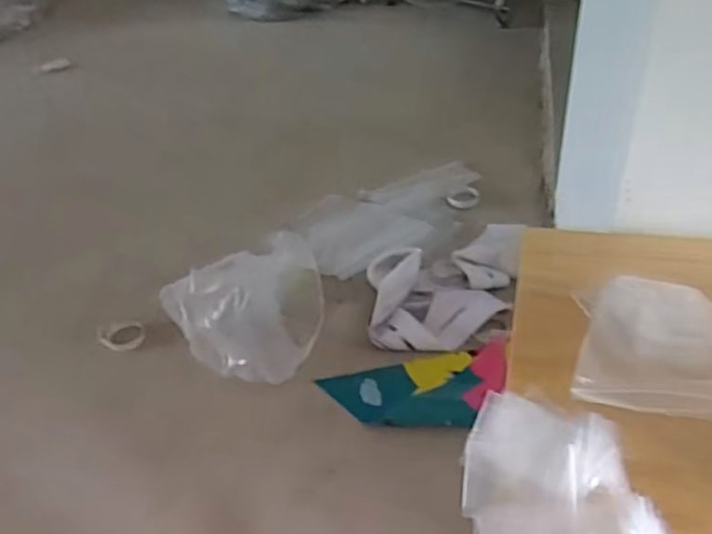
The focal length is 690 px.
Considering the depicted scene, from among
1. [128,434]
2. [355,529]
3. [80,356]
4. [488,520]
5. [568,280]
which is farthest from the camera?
[80,356]

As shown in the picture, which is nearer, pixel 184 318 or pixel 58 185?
pixel 184 318

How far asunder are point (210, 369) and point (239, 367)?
0.071m

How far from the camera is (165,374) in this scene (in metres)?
1.519

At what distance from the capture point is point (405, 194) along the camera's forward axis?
1927 mm

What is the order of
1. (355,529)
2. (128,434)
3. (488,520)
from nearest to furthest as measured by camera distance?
(488,520), (355,529), (128,434)

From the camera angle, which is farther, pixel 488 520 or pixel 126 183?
pixel 126 183

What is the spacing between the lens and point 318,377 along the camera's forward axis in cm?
143.6

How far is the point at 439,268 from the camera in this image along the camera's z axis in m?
1.658

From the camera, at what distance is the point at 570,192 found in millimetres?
1651

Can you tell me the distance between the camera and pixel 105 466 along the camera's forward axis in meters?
1.374

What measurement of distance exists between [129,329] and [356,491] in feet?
2.260

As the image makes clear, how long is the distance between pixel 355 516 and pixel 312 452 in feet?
0.470

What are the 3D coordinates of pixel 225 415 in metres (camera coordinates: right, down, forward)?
(-0.264, 0.302, 1.399)

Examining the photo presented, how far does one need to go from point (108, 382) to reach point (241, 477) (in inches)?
17.36

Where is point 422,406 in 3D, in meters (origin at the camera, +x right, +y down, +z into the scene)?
(0.133, 0.279, 1.374)

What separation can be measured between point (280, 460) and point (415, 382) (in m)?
0.319

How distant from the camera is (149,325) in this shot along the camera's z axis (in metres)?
1.626

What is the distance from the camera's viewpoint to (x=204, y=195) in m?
2.799

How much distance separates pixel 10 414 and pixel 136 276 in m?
0.425

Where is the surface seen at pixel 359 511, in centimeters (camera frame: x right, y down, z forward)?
(0.7, 45.2, 126.6)

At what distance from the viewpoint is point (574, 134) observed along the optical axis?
1596 millimetres

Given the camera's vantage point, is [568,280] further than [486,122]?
No
